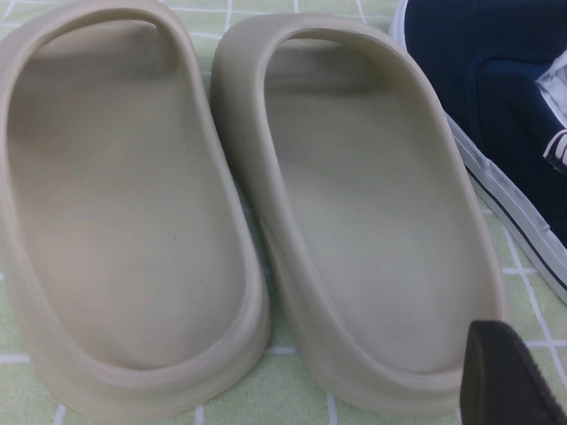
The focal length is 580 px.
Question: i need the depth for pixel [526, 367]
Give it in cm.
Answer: Estimated at 9.0 cm.

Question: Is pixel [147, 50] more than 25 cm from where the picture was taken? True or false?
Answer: true

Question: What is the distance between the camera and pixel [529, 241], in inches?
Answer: I'd say 12.0 in.

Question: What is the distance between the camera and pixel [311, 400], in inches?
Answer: Somewhere near 9.9 in.

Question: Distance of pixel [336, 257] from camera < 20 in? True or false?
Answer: true

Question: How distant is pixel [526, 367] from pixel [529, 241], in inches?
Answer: I'd say 9.2 in.

